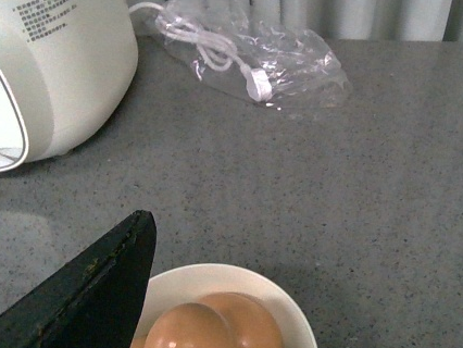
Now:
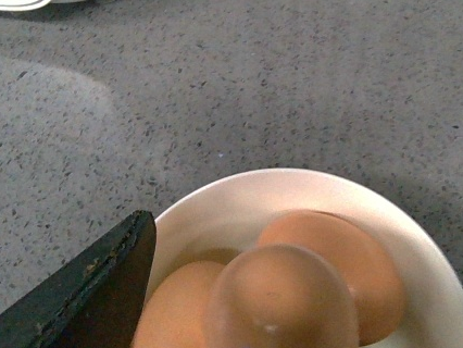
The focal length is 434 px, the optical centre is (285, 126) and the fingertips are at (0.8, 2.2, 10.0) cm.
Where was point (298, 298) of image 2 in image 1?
[198, 332]
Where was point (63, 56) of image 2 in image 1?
[28, 203]
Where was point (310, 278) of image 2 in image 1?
[206, 320]
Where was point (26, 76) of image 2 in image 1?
out of view
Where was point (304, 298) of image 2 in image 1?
[202, 331]
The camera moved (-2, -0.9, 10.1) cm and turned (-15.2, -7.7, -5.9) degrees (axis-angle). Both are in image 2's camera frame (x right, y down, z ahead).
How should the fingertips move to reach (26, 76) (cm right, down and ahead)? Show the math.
In image 1: out of view, so can't triangulate
Depth by eye ≈ 25.6 cm
Right of the camera ≈ -15.5 cm
Down from the camera ≈ -3.0 cm
From the fingertips = (right, down, depth) - fingertips = (-15.5, -3.0, 25.6) - (0.8, 2.2, 10.0) = (-16.3, -5.2, 15.6) cm
Between the fingers? no
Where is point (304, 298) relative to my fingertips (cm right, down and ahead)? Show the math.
In image 1: (202, 331)
Lens distortion: small
Without the rotation = (202, 331) rotated by (15.2, 7.7, 5.9) degrees = (253, 195)
Shift in y = 195 - 298 = -103 px
Pixels from centre = 195 - 126 = 69 px
Depth = (focal length * move down - pixels from centre * move ahead) / shift = (434 * (-0.9) - 69 * 10.1) / (-103) = (-390.6 - 696.9) / (-103) = -1087.5 / (-103) = 10.6 cm
Right of the camera = (x - centre x) * depth / focal length = (304 - 285) * 10.6 / 434 = 0.5 cm
Down from the camera = (y - centre y) * depth / focal length = (298 - 126) * 10.6 / 434 = 4.2 cm
From the fingertips = (right, down, depth) - fingertips = (0.5, 4.2, 10.6) - (0.8, 2.2, 10.0) = (-0.3, 2.0, 0.6) cm
Between the fingers? no
